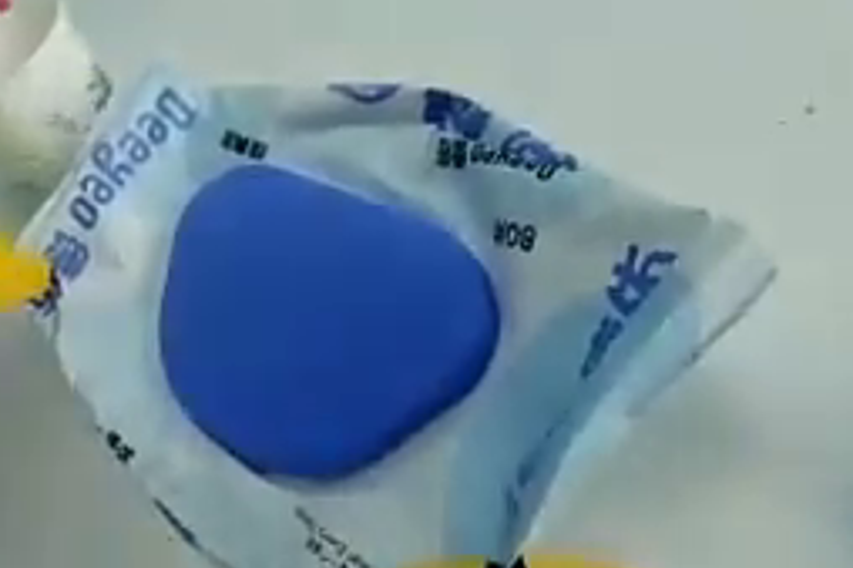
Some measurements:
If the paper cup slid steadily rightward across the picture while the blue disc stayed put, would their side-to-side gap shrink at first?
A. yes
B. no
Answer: A. yes
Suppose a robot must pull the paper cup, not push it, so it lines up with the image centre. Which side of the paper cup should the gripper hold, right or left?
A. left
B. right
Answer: B. right
